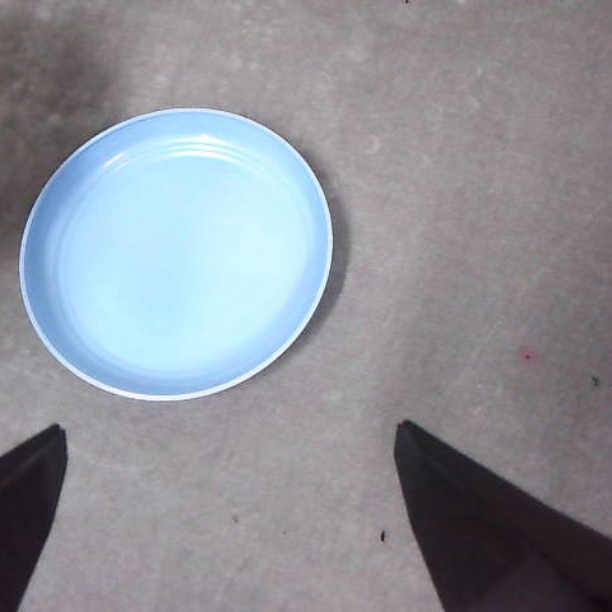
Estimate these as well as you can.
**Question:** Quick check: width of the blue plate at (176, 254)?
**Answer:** That'd be about 19.5 centimetres.

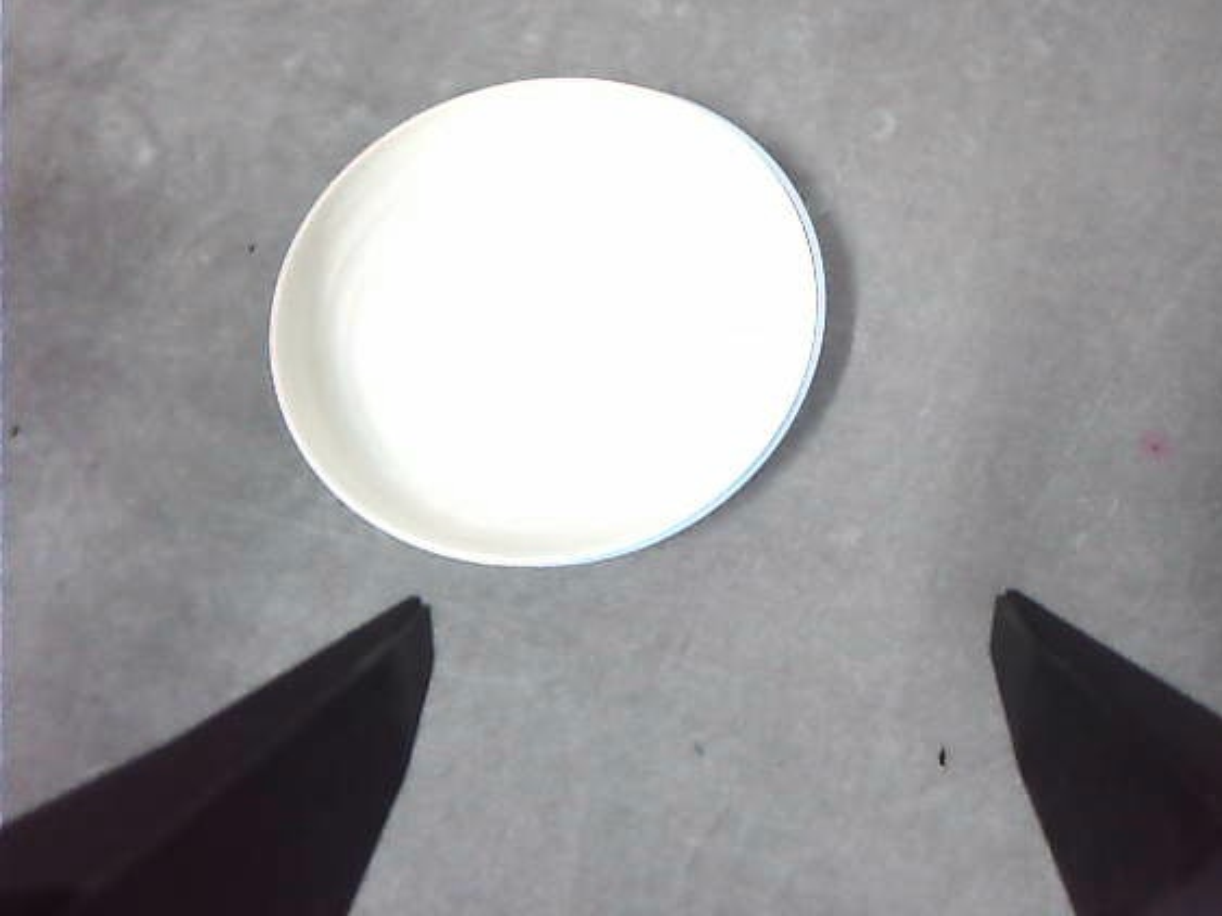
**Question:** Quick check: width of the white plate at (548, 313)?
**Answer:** That'd be about 21.1 centimetres.

